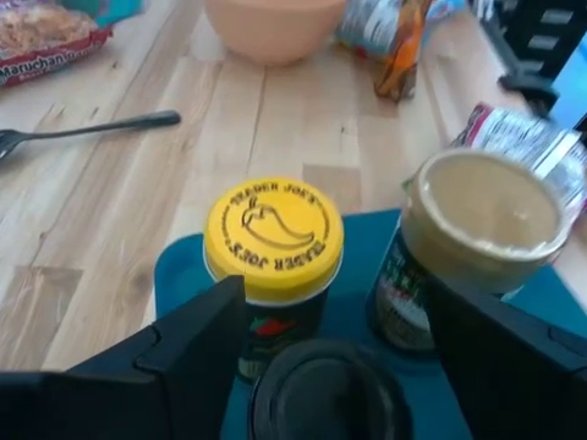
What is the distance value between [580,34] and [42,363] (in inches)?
33.06

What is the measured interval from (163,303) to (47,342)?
0.327 ft

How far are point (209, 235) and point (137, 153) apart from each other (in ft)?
0.72

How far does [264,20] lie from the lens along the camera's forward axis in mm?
344

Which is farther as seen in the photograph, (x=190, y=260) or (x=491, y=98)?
(x=491, y=98)

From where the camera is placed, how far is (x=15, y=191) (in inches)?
11.10

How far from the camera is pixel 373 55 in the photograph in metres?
0.43

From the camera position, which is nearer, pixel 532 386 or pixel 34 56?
pixel 532 386

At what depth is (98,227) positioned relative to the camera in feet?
0.88

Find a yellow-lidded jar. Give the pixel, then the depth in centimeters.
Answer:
(273, 245), 12.5 centimeters

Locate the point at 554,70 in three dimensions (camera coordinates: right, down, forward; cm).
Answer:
(46.7, -26.8, 68.8)

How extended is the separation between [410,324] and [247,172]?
0.18 metres

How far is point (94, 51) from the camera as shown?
16.04 inches

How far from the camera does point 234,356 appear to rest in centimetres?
9.2

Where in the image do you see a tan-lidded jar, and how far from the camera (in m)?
(487, 220), 0.143 m

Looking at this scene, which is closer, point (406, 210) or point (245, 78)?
point (406, 210)

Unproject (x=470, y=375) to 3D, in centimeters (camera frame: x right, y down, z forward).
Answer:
(3.8, 3.3, 8.3)

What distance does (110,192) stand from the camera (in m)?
0.29

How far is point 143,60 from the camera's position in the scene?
403mm
